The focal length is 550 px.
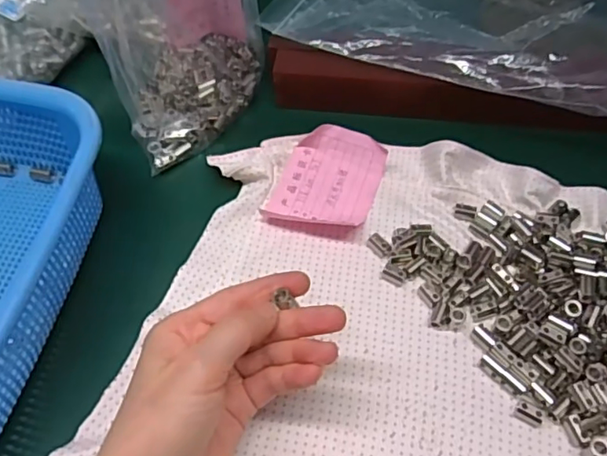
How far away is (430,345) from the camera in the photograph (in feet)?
1.063

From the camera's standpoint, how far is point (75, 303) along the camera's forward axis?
0.344 metres

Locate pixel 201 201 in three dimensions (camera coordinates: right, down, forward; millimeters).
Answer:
(-72, -19, 396)

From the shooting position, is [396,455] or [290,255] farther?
[290,255]

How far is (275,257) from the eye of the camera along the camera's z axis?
360 millimetres

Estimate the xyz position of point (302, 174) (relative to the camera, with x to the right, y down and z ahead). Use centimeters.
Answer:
(0.0, -3.7, 38.4)

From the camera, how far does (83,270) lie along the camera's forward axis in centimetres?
35.6

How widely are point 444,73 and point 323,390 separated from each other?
0.229 meters

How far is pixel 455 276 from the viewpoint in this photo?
0.340m

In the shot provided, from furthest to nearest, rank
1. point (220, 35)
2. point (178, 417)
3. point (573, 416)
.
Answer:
point (220, 35)
point (573, 416)
point (178, 417)

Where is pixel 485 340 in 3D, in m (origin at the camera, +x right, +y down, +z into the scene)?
(0.106, 0.065, 0.316)

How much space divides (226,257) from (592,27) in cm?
32.6

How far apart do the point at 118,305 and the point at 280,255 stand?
104mm

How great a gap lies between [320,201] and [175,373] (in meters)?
0.176

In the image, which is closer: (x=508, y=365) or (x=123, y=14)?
(x=508, y=365)

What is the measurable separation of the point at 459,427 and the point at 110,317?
0.211m

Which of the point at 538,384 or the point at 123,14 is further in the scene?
the point at 123,14

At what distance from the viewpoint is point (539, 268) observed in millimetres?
335

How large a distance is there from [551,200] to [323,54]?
0.193 metres

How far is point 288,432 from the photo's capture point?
0.986 ft

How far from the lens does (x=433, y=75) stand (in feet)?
1.258

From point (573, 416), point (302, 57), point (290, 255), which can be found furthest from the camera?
point (302, 57)

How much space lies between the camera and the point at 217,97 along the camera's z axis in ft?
1.394
